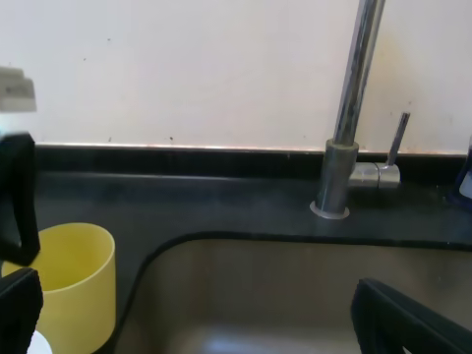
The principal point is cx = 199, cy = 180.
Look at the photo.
(1) What translation, in centimetres, carries the fingertip point onto the faucet? Express it along the camera axes: x right, y down, z forward.
Solution: [17.3, -3.8, 27.9]
(2) If the gripper's fingertips are the origin and the axes are the camera's (x right, y down, z forward), what are the yellow cup's coordinates in centimetres?
Solution: [-10.5, 4.0, 16.9]
